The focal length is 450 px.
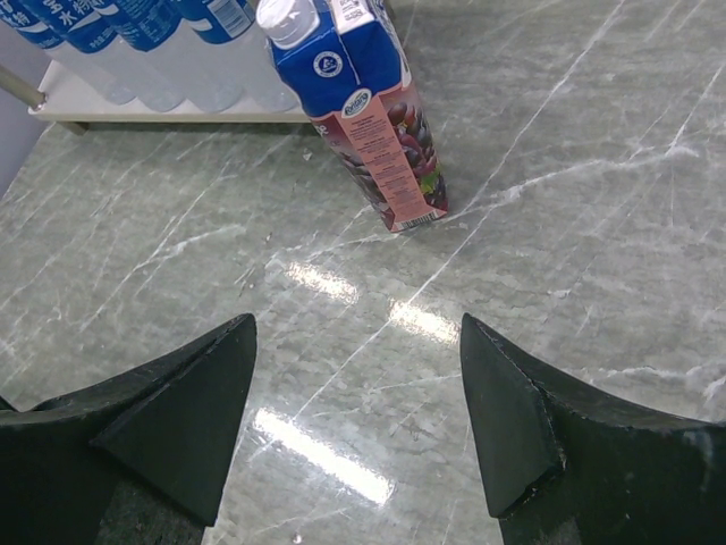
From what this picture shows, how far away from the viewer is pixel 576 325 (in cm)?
36.3

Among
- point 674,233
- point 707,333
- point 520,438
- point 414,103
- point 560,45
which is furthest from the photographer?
point 560,45

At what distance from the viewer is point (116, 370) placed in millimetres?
509

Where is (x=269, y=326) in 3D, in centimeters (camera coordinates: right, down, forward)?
(-10.5, 5.8, 45.9)

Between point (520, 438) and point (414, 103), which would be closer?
point (520, 438)

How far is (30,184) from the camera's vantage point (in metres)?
0.681

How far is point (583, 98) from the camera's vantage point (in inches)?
16.61

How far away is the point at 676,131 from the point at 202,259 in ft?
1.615

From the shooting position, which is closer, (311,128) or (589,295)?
(589,295)

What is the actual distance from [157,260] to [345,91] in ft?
1.253

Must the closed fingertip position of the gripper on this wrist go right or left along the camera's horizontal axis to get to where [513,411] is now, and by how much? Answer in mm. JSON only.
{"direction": "right", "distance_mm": 34}

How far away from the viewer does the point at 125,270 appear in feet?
1.818

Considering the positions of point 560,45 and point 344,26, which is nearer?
point 344,26

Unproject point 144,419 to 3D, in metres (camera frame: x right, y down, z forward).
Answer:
(-0.040, 0.027, 0.079)

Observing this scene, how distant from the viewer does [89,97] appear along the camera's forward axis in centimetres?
58.5

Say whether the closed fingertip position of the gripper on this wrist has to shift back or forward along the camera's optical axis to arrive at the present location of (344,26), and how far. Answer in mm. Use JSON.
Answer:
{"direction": "forward", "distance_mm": 85}

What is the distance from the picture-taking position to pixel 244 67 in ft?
1.322

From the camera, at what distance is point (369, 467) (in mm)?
382

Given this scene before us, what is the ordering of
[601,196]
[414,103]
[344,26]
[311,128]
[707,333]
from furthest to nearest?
[311,128] → [601,196] → [707,333] → [414,103] → [344,26]

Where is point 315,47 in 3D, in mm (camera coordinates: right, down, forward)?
(-30, -121, 240)

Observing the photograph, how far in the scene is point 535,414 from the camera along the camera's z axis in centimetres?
7.7

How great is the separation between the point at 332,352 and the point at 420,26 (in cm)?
38.5

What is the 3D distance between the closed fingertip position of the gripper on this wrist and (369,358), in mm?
271

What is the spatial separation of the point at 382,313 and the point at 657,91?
0.322 meters

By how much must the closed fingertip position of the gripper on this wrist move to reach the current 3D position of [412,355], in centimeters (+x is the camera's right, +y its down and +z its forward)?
(4.2, 5.8, 25.1)

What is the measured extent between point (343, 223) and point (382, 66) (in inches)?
8.84

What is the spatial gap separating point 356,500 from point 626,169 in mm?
369
